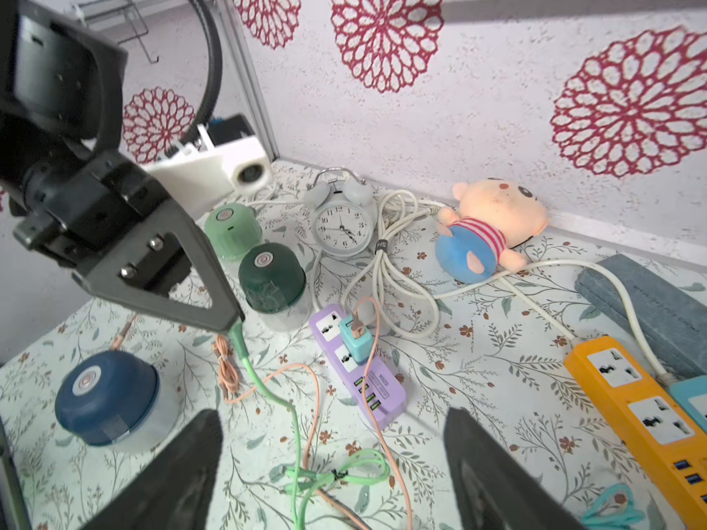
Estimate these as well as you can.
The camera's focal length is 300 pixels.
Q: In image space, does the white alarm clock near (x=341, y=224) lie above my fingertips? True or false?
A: True.
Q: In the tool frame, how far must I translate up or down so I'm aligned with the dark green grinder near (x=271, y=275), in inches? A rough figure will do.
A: You'd move 4 in down.
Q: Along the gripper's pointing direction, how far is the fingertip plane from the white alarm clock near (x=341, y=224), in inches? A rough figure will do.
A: About 16 in.
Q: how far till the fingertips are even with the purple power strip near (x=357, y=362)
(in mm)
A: Roughly 205 mm.
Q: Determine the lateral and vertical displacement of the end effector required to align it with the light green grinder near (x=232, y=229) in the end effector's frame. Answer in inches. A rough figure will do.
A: Go 6 in left and 3 in down.
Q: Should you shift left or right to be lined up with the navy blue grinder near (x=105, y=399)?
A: Left.
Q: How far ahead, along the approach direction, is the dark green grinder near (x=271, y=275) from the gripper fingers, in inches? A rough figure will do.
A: Something like 11 in.
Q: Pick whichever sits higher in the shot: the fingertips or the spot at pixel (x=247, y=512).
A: The fingertips are higher in the shot.
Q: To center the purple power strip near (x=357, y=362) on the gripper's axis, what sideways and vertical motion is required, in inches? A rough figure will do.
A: Shift 1 in right and 7 in down.
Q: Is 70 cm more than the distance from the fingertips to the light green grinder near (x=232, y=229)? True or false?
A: true
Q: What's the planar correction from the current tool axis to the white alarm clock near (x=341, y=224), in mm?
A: The alignment correction needed for the white alarm clock near (x=341, y=224) in gripper coordinates is 11 mm right and 82 mm down.
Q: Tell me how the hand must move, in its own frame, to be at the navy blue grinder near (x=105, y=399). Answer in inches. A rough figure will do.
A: Go 9 in left, 7 in down and 6 in forward.
